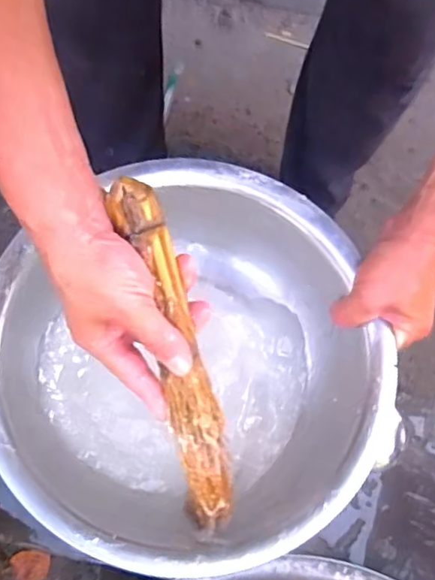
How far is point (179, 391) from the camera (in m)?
0.362
